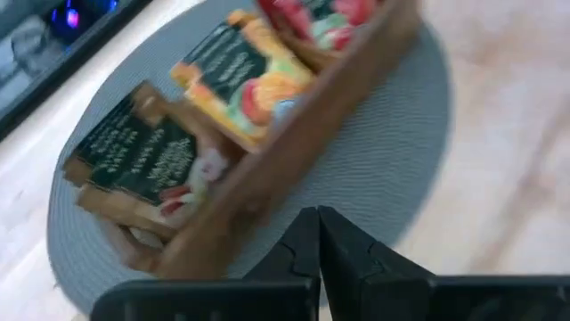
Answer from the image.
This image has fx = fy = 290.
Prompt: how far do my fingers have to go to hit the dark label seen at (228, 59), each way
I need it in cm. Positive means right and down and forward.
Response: [-5.0, -5.5, +10.5]

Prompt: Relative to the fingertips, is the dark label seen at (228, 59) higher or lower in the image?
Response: higher

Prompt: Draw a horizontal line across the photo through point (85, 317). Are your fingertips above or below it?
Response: above

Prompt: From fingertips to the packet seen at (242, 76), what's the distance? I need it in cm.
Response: 11.7

